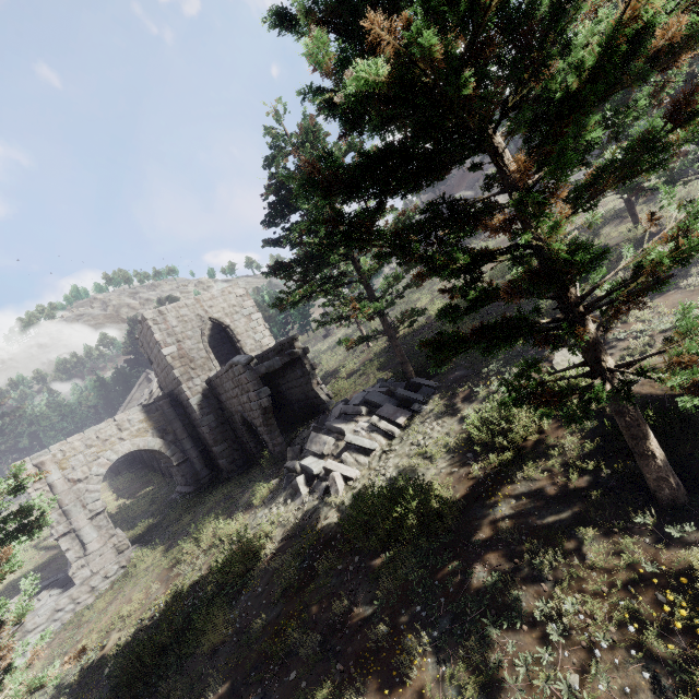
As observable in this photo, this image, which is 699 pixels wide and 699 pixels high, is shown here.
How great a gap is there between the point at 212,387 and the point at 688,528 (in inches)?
718

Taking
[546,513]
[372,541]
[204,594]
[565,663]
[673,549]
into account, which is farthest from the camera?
[204,594]

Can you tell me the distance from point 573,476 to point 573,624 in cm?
232

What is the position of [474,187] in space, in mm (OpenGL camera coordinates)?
(26210, 33993, -73250)

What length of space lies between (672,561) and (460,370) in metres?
8.60

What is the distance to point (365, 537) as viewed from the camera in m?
7.32

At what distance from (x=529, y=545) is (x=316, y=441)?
322 inches

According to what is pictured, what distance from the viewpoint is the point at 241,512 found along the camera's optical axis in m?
13.6

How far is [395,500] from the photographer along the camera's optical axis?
7441 millimetres

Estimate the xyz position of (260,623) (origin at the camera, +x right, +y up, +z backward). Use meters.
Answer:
(-1.79, -5.49, -7.02)

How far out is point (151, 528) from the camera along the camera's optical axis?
19141 mm

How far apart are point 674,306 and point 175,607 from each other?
16145 millimetres

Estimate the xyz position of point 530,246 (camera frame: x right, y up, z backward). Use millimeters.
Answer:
(2445, 1396, -4727)

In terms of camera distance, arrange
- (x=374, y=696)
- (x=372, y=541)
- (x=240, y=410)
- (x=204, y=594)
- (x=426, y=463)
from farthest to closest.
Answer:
(x=240, y=410), (x=204, y=594), (x=426, y=463), (x=372, y=541), (x=374, y=696)

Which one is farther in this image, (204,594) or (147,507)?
(147,507)

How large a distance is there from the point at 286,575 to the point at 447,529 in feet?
13.4

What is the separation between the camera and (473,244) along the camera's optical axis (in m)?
38.8

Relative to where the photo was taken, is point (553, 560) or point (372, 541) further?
point (372, 541)

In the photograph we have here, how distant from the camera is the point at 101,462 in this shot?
57.1 ft

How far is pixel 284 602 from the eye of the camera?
23.6 ft

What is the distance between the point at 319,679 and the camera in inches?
207

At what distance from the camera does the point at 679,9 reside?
11.1 feet

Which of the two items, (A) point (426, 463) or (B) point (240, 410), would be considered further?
(B) point (240, 410)
